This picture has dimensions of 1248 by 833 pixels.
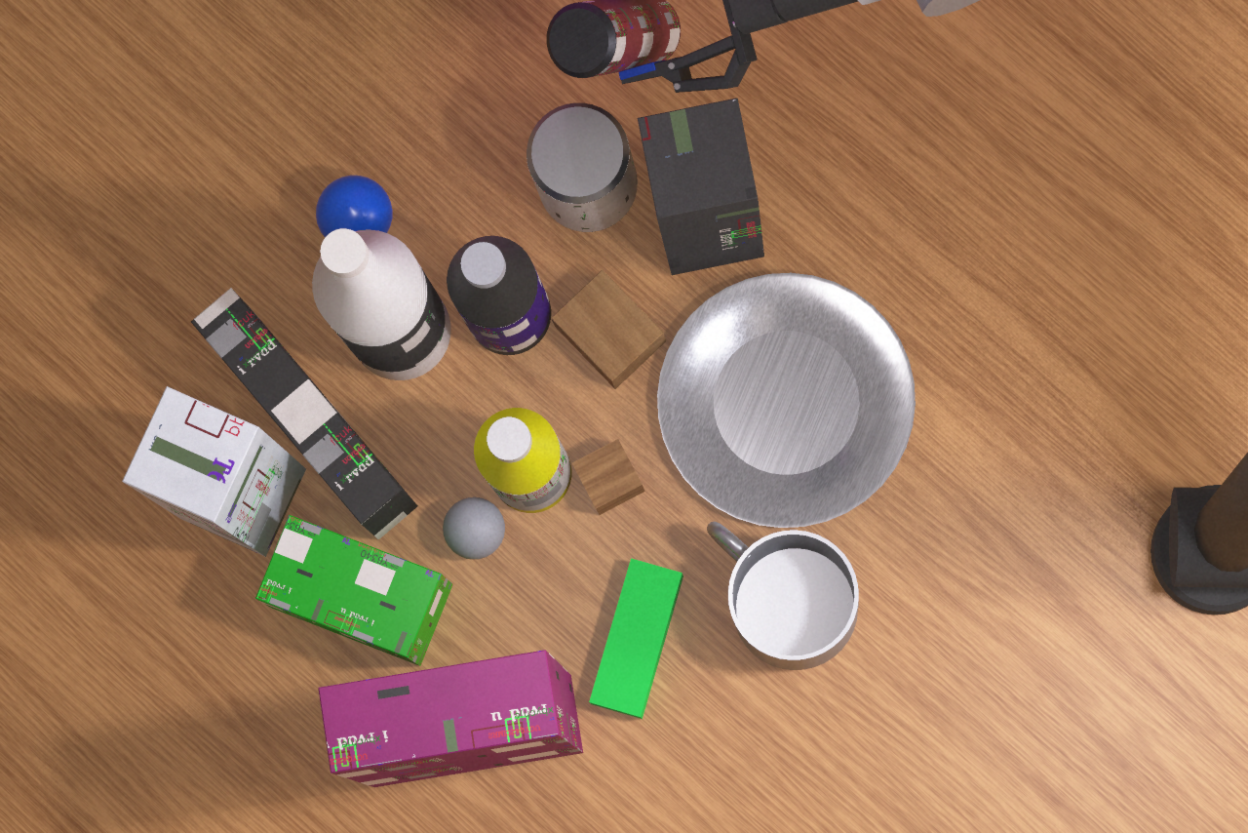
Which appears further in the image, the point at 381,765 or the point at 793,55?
the point at 793,55

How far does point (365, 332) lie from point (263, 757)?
13.97 inches

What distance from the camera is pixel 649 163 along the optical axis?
7.798 ft

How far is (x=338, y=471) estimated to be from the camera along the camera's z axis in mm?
2472

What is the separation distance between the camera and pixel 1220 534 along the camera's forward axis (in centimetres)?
228.0

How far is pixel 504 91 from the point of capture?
2605 millimetres

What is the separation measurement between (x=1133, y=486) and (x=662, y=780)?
405 millimetres

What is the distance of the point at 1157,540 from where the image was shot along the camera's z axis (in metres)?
2.491

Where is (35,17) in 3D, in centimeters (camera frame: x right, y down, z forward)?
(-44.8, -30.4, 263.7)

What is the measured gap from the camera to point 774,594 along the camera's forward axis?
2.532 m

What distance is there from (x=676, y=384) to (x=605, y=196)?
0.517 feet

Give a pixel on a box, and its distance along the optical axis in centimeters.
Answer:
(304, 414), 247.9 centimeters

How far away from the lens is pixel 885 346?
254.3 centimetres

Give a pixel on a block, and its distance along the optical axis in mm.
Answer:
[608,329], 2534 mm

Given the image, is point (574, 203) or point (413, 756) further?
point (574, 203)

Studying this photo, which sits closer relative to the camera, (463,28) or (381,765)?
(381,765)

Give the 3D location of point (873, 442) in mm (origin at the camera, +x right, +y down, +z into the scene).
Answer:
(182, 19, 2537)

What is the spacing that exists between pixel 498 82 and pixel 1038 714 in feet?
2.031

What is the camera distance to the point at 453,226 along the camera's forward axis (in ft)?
8.504
